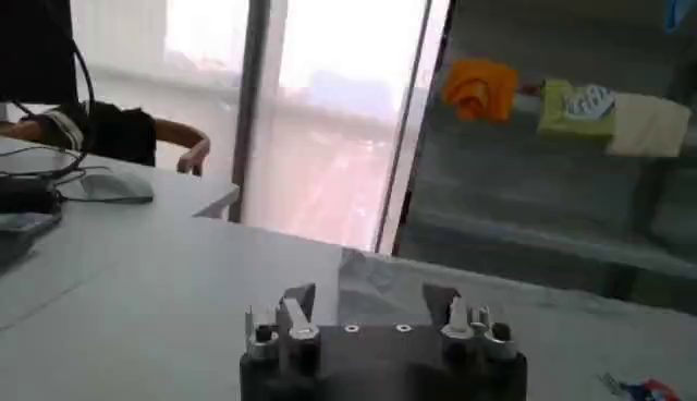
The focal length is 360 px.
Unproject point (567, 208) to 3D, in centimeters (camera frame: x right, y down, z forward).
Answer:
(84.0, 1.4, 137.5)

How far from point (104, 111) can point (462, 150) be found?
4.490 feet

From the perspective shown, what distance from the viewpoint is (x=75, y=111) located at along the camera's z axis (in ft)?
4.300

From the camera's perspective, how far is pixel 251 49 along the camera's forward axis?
1526 millimetres

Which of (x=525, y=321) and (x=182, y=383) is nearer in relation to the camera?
(x=182, y=383)

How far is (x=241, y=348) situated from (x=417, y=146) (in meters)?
0.699

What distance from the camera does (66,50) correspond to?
665mm

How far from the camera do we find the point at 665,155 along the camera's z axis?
3.113ft

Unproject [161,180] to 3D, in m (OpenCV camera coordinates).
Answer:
(-0.342, -0.045, 0.651)

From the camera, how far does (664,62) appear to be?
124.6 centimetres

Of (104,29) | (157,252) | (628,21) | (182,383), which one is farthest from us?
(104,29)

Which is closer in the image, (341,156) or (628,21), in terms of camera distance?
(628,21)

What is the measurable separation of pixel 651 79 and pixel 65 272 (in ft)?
5.597

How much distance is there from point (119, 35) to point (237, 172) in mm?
789

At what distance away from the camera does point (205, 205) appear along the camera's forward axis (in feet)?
1.884

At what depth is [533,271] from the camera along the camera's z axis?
1405 mm

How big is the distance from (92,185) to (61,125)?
97.4 centimetres

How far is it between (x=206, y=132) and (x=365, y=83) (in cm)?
76.4

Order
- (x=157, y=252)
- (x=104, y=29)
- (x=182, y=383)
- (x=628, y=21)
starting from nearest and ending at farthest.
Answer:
1. (x=182, y=383)
2. (x=157, y=252)
3. (x=628, y=21)
4. (x=104, y=29)

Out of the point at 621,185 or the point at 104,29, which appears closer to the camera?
the point at 621,185

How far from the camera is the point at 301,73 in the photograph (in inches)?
60.58

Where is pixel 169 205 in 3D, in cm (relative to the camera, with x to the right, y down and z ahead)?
(-27.6, 0.1, 54.7)

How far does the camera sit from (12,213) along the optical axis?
41.7 centimetres
